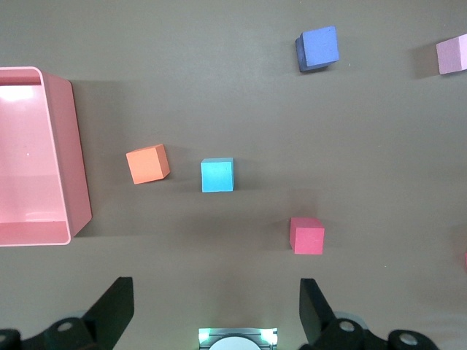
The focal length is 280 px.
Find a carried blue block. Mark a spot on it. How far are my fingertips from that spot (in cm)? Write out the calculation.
Where the fingertips would meet: pixel (218, 285), depth ≈ 16.4 cm
Carried blue block: pixel (216, 169), depth ≈ 54.2 cm
Forward = object depth - fingertip depth = 54.2 - 16.4 = 37.8 cm
Right of the fingertips ≈ -2.7 cm
Down from the fingertips ≈ -7.9 cm
Total distance = √(forward² + right² + down²) = √(37.8² + (-2.7)² + (-7.9)²) = 38.7 cm
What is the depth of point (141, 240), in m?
0.647
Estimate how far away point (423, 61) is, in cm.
55.3
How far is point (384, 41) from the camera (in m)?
0.545
